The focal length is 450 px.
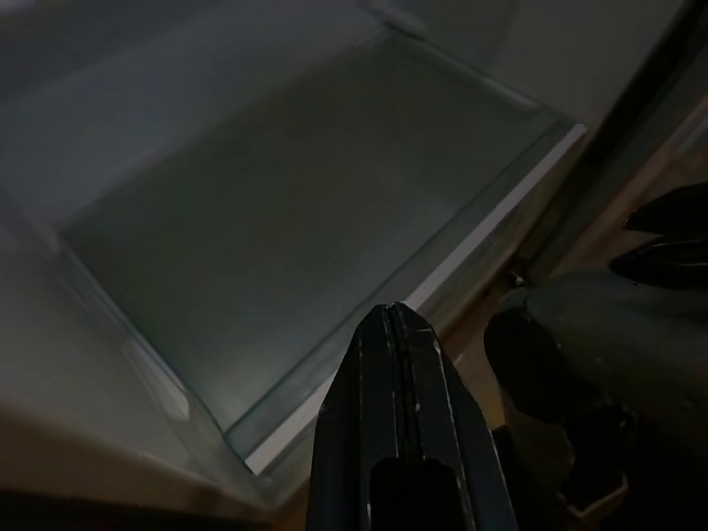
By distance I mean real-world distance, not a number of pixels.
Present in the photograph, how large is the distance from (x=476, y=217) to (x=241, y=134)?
24.1cm

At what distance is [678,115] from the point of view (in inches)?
15.89

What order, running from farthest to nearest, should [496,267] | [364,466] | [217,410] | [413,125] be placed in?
[496,267] → [413,125] → [217,410] → [364,466]

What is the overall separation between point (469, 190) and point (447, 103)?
123 mm

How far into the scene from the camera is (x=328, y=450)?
7.0 cm

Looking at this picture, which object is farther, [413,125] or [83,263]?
[413,125]

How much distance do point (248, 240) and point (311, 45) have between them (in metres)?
0.268

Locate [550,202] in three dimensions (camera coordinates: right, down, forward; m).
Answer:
(0.245, -0.079, 0.575)

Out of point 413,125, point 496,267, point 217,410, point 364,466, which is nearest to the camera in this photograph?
point 364,466

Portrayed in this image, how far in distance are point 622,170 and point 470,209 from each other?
191 millimetres

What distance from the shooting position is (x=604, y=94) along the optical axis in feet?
1.451

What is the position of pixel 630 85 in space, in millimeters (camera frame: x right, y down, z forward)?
(258, -170, 425)

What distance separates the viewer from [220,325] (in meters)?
0.342

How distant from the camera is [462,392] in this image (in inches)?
3.05

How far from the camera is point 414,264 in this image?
376 millimetres

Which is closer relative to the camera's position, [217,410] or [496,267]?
[217,410]

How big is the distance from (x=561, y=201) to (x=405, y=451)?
562mm

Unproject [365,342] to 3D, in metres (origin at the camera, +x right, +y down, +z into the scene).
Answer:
(0.001, 0.016, 0.090)

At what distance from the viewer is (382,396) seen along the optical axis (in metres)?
0.076

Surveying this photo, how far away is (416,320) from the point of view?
9.6 centimetres

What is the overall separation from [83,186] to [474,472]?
1.415 ft

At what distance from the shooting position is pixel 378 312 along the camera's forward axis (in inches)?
3.96

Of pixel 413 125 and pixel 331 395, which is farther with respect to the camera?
pixel 413 125
